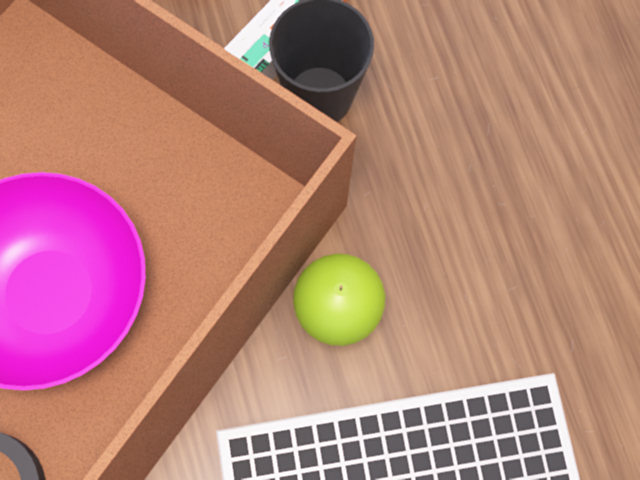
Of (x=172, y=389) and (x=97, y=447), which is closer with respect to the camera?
(x=172, y=389)

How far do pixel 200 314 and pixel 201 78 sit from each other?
210 millimetres

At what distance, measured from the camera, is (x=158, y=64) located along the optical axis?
85.7cm

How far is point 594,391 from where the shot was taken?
845 mm

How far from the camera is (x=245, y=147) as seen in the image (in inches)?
35.54

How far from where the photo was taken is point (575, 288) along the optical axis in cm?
87.2

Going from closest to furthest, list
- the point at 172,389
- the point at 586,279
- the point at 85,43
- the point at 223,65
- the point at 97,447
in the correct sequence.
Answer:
the point at 172,389
the point at 223,65
the point at 97,447
the point at 586,279
the point at 85,43

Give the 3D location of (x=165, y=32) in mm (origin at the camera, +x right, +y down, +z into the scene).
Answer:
(-126, -170, 775)

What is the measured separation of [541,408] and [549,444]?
0.031 meters

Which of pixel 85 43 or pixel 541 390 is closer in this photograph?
pixel 541 390

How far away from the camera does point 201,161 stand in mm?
898

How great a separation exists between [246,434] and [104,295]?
0.180 meters

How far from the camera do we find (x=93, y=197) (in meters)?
0.842

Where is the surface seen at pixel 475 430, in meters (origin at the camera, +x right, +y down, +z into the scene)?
(0.134, 0.164, 0.817)

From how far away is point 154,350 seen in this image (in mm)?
846

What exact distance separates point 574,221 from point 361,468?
30.6cm

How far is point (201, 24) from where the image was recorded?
943 mm
